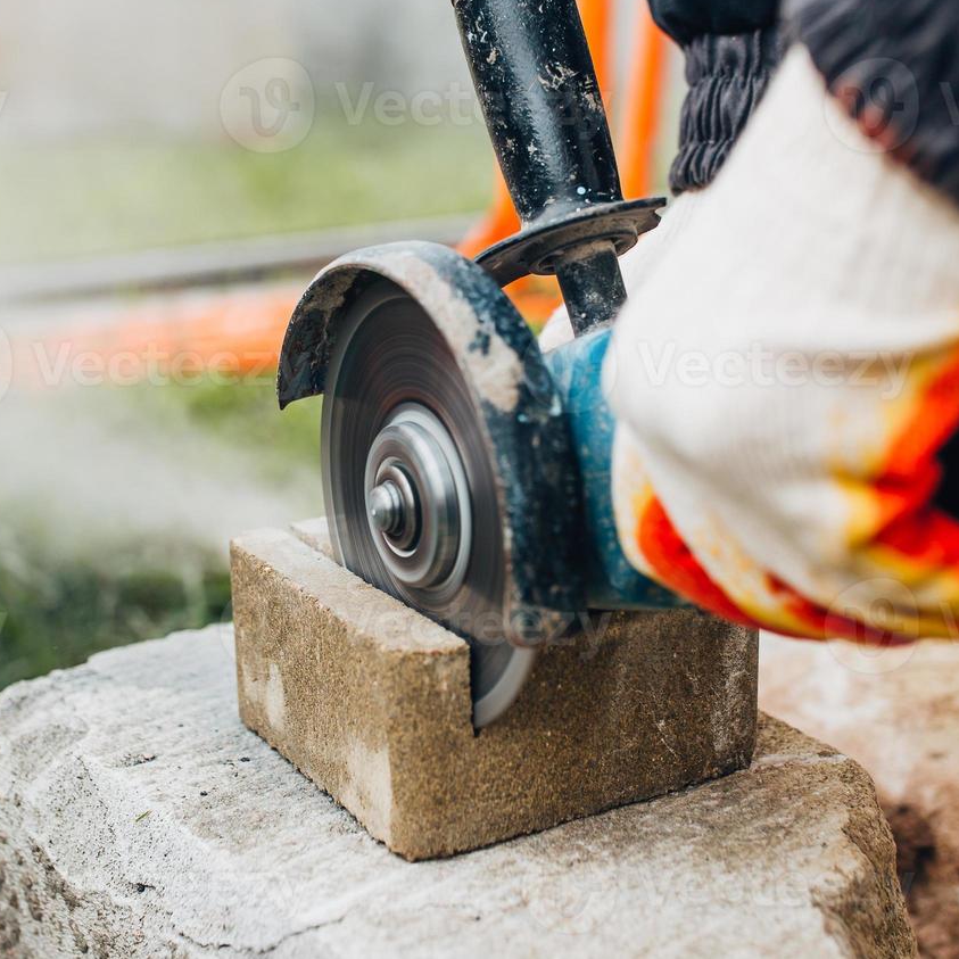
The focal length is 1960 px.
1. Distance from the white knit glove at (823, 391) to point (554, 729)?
191 mm
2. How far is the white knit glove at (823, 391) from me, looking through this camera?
443 mm
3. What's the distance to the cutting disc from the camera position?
577 mm
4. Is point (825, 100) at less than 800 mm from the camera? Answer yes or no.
Yes
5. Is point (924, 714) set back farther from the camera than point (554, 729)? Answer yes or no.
Yes
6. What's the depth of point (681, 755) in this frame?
627 mm
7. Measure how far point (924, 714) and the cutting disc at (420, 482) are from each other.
318 mm
